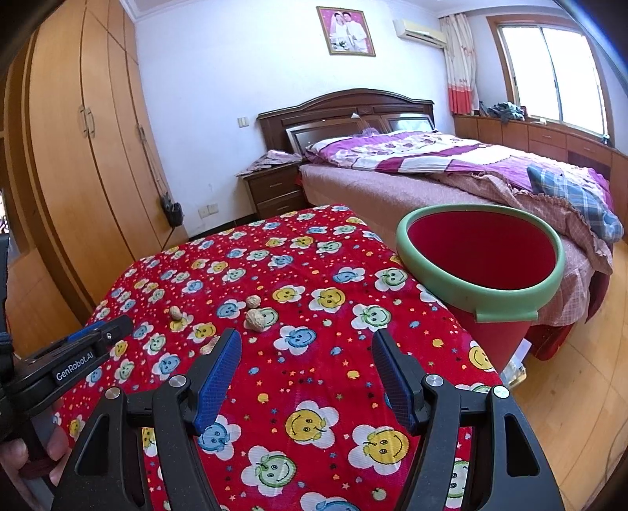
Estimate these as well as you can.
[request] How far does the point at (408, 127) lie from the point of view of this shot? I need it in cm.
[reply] 216.7 centimeters
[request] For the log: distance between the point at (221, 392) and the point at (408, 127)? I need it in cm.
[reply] 285.7 centimeters
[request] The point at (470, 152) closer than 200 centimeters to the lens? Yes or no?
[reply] yes
